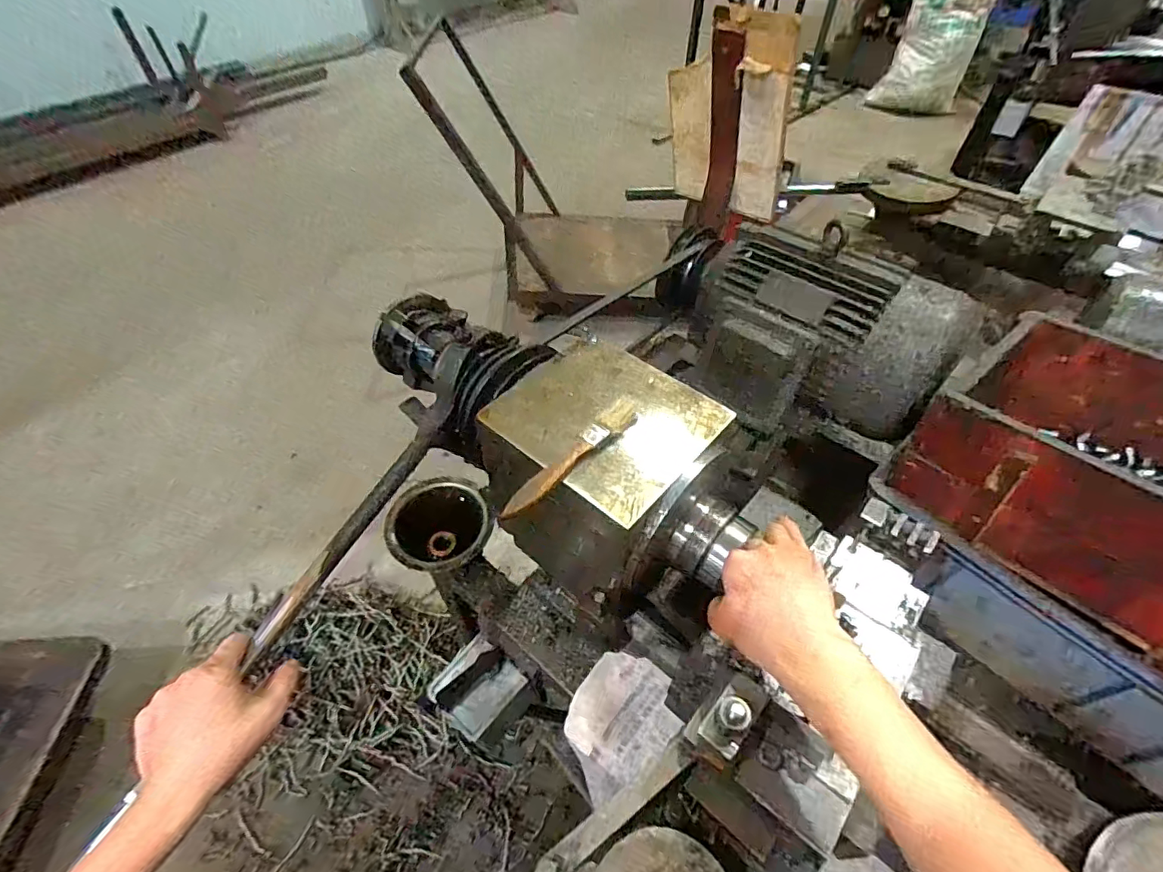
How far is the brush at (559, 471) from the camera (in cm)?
42.3
